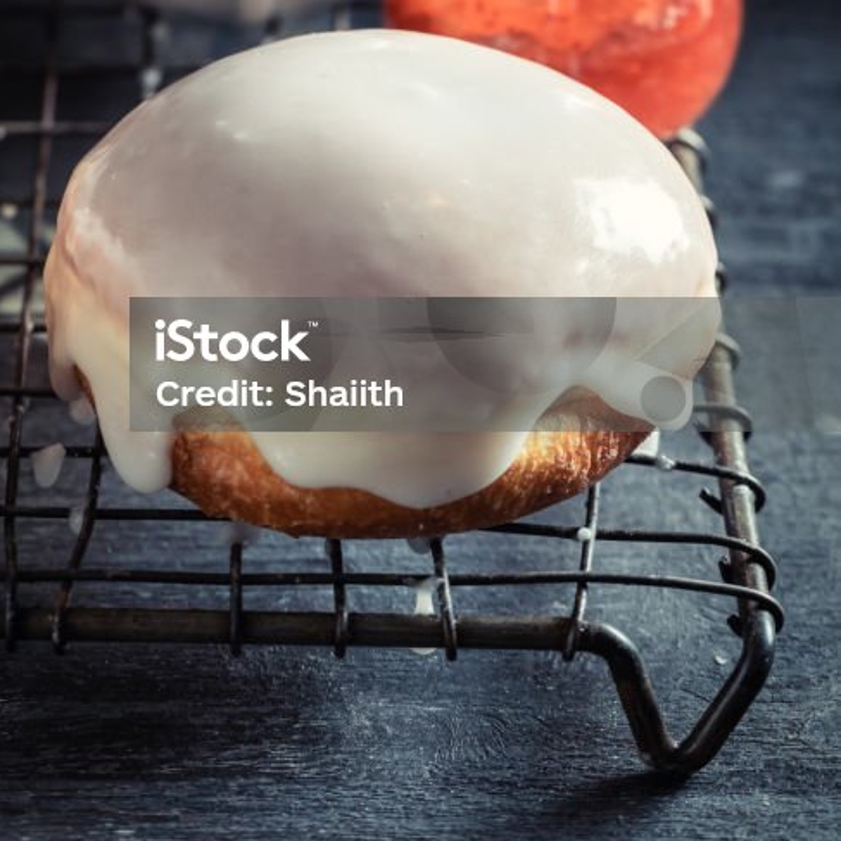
[INFO] the glazed donut at 385,227 z-depth: 0.507 m
[INFO] the point at 145,686 depth estimate: 0.533 m
[INFO] the point at 235,347 camera range: 0.508 m
[INFO] dist the point at 375,520 to the glazed donut at 385,227: 0.042 m
[INFO] distance camera to the point at 375,520: 0.512 m
[INFO] the point at 658,361 z-depth: 0.523 m
